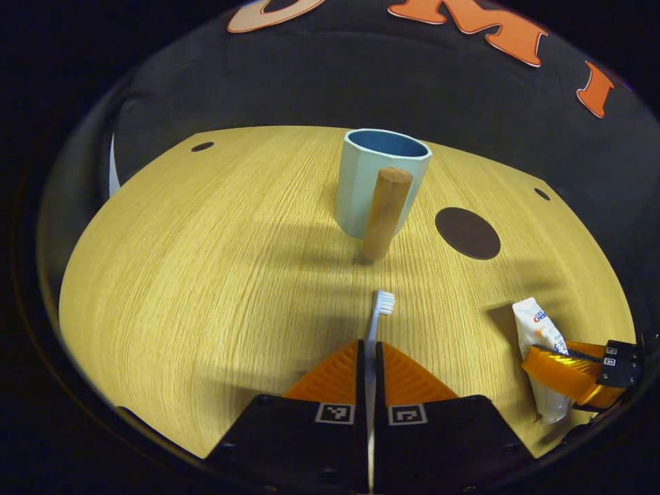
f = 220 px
**Question:** Could you work out the distance between the spot at pixel (315,374) and the spot at pixel (475,172)?
a. 245 millimeters
b. 482 millimeters
**Answer:** b

**Question:** Could you work out the distance between the spot at pixel (551,300) and the spot at pixel (227,379)?
a. 374 millimeters
b. 660 millimeters
c. 1163 millimeters
d. 2051 millimeters
**Answer:** a

**Question:** Could you work out the distance between the spot at pixel (543,238) and the spot at pixel (368,190)?
a. 1500 millimeters
b. 706 millimeters
c. 156 millimeters
d. 332 millimeters
**Answer:** d

**Question:** Find the distance between the spot at pixel (463,386) and the camera.
a. 123 millimeters
b. 260 millimeters
**Answer:** a

**Question:** Which is further off, the spot at pixel (368,190) or the spot at pixel (315,374)?
a. the spot at pixel (315,374)
b. the spot at pixel (368,190)
**Answer:** b

**Question:** How far into the scene is the spot at pixel (543,238), counting from the camera?
a. 242 millimeters
b. 394 millimeters
**Answer:** a

